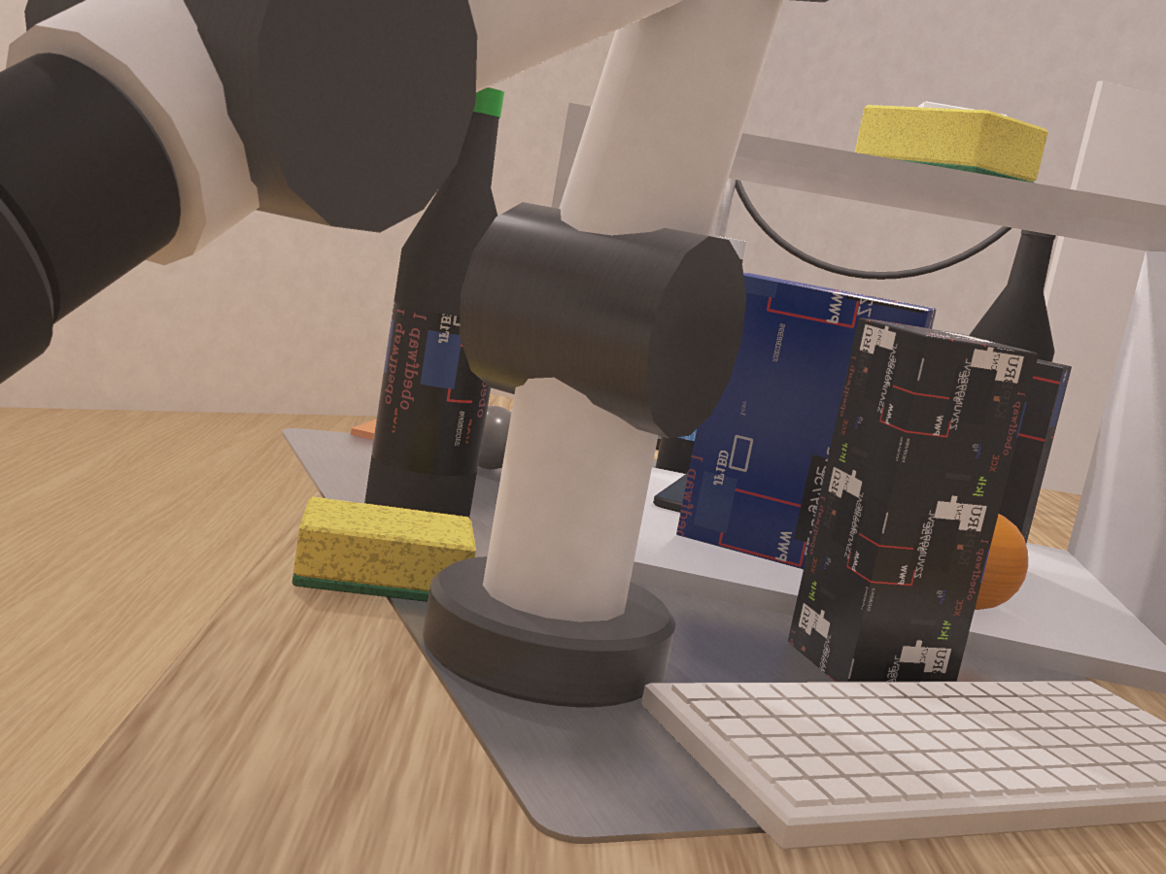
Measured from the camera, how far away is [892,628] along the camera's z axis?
2.155 feet

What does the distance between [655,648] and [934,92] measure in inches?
141.81

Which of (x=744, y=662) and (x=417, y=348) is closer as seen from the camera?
(x=744, y=662)

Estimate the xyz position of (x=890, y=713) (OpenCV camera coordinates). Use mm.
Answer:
(154, 138, 592)

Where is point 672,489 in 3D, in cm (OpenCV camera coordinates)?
(7.4, 4.4, 97.9)

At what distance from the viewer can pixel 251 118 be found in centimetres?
33.7

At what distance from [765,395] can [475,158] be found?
258mm

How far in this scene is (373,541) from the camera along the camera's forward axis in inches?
26.27

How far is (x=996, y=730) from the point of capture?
0.60 m

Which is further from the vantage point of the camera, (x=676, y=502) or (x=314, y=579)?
(x=676, y=502)

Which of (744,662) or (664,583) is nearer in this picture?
(744,662)

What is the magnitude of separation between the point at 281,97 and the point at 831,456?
441 millimetres

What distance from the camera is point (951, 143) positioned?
75.3 centimetres

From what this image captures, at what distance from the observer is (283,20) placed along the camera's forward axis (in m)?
0.33

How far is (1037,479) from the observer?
0.92 metres

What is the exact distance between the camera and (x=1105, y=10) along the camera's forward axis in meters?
3.38

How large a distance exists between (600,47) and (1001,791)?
172.66 inches
